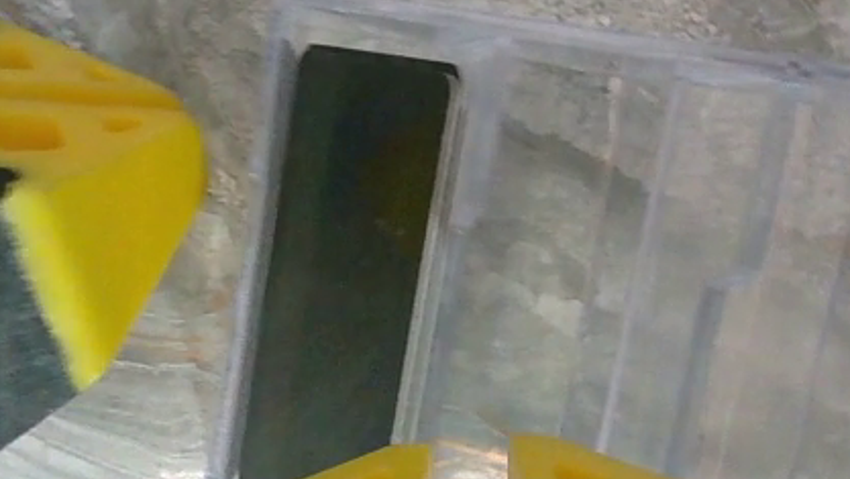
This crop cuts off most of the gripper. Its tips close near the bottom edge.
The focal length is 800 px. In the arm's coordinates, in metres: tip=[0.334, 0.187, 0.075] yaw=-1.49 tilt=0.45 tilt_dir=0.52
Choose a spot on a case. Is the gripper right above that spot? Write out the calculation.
Case: pixel (767, 239)
Spot straight below the gripper: (534, 349)
Error right in the image: about 0.043 m
Error up in the image: about 0.022 m
Image right, in the arm's axes = (cos(yaw), sin(yaw)) = (cos(-1.49), sin(-1.49)) = (0.081, -0.997)
Image up, in the arm's axes = (-sin(yaw), cos(yaw)) = (0.997, 0.081)
Move = error right * image right + error up * image up = 0.043 * (0.081, -0.997) + 0.022 * (0.997, 0.081) = (0.025, -0.041) m
Target = tip + move = (0.334, 0.187) + (0.025, -0.041) = (0.359, 0.146) m
Distance to move = sqrt(0.025^2 + (-0.041)^2) = 0.048 m
Lined up (within 0.02 m)? 0.048 >= 0.02, so no
